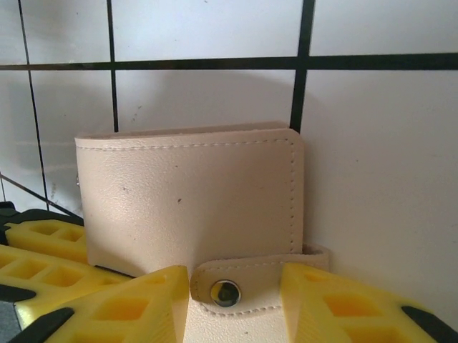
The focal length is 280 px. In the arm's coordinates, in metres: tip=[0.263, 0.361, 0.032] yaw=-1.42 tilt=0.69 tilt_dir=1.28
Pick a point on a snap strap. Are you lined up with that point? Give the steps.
Snap strap: pixel (261, 273)
Where the gripper would land, going straight down: (235, 278)
Error right in the image ≈ 0.009 m
Error up in the image ≈ 0.003 m
Image right, in the arm's axes = (cos(yaw), sin(yaw)) = (cos(-1.42), sin(-1.42)) = (0.150, -0.989)
Image up, in the arm's axes = (-sin(yaw), cos(yaw)) = (0.989, 0.150)
Move = error right * image right + error up * image up = 0.009 * (0.150, -0.989) + 0.003 * (0.989, 0.150) = (0.004, -0.008) m
Goal = tip + move = (0.263, 0.361) + (0.004, -0.008) = (0.267, 0.353) m
Length of the move = sqrt(0.004^2 + (-0.008)^2) = 0.009 m
Lined up (within 0.02 m)? 0.009 < 0.02, so yes
